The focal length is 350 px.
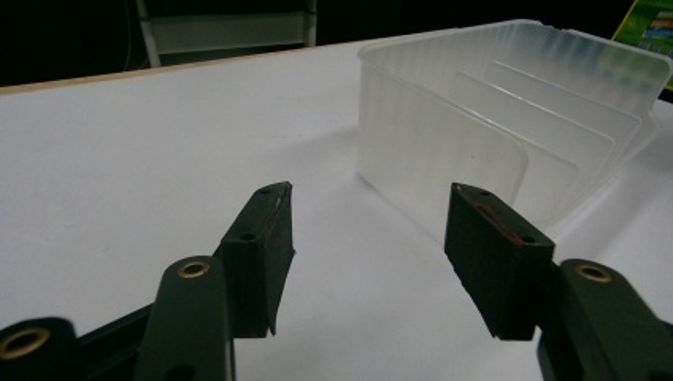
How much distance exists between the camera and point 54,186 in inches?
9.05

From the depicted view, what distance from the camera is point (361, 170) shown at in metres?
0.26

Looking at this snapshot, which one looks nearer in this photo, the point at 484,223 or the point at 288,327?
the point at 484,223

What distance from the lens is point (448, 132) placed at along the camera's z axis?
177 mm

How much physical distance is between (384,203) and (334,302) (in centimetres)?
8.8

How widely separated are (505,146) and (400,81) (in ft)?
0.22

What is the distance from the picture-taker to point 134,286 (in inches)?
7.12

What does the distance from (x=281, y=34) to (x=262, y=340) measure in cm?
181.7

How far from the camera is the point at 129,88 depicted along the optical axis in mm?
343

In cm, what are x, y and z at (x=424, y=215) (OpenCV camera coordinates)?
(5.7, 1.6, 22.3)

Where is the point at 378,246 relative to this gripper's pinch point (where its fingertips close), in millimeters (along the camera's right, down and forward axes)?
(17, 28, 104)

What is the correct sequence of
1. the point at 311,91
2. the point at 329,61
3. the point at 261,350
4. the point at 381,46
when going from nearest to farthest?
the point at 261,350, the point at 381,46, the point at 311,91, the point at 329,61

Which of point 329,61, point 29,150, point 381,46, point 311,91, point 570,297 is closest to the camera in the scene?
point 570,297

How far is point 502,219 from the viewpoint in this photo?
0.08 m

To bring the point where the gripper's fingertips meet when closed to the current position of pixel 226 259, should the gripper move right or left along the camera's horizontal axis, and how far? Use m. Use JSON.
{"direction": "left", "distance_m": 0.033}

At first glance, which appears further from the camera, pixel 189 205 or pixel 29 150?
pixel 29 150

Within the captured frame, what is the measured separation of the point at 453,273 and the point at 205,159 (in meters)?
0.20

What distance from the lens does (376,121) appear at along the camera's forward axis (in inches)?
8.71

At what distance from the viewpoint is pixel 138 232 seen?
208mm

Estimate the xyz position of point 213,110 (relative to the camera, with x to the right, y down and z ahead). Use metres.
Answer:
(-0.117, -0.076, 0.325)

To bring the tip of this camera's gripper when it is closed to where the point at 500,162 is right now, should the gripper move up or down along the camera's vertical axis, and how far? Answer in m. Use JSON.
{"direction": "up", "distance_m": 0.020}

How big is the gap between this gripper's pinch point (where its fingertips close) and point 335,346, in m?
0.09

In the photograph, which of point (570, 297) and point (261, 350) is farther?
point (261, 350)

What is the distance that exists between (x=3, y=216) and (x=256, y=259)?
228 mm

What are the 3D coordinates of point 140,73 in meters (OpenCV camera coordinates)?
(-0.214, -0.128, 0.373)

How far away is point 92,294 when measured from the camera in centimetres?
17.5

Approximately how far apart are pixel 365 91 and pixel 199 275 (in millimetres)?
177
